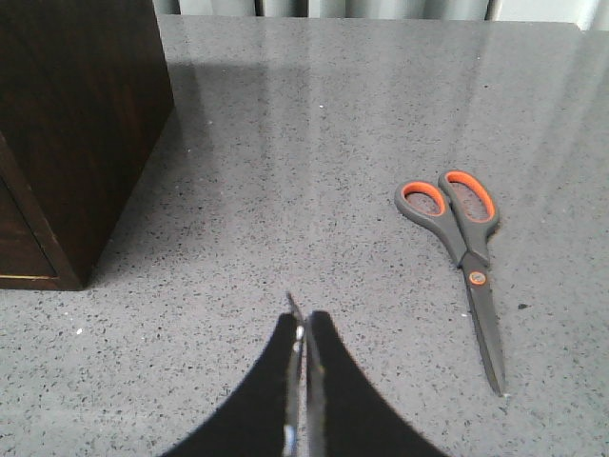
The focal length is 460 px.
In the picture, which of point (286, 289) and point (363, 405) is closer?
point (363, 405)

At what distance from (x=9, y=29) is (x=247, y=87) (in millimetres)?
312

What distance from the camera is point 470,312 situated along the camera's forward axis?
31.1cm

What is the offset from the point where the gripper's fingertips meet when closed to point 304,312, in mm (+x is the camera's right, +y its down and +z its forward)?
(-3, 31, 195)

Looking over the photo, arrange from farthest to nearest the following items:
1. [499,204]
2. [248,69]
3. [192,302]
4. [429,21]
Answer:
[429,21] → [248,69] → [499,204] → [192,302]

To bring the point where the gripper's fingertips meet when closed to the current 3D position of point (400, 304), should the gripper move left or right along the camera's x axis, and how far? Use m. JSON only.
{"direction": "right", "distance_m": 0.062}

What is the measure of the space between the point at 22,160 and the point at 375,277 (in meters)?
0.229

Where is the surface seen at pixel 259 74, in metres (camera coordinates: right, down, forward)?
(-0.058, -0.170, 0.554)

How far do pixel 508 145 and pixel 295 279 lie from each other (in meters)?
0.258

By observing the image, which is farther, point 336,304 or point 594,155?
point 594,155

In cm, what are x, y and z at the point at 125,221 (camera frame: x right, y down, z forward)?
(-14.6, 0.2, 37.4)

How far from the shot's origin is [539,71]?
1.816ft

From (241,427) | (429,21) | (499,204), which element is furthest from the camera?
(429,21)

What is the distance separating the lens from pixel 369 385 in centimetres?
8.2

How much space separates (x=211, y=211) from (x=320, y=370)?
31.0 cm

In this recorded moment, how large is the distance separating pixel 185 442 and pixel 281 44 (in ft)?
1.997

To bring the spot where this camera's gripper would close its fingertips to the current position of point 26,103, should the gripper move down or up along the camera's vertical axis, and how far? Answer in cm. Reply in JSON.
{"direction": "up", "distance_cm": 9.4}

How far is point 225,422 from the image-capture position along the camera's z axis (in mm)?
70

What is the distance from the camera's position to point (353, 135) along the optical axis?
1.515 ft

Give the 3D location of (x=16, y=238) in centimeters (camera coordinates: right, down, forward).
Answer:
(-17.9, 1.2, 28.8)

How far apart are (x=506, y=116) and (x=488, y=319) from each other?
26.5cm

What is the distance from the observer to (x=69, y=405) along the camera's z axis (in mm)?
268

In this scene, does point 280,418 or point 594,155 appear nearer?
point 280,418

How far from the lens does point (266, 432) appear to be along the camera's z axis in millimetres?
67

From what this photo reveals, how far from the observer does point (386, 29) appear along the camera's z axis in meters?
0.647

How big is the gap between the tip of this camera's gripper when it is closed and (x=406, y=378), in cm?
18.3

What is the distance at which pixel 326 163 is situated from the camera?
0.430m
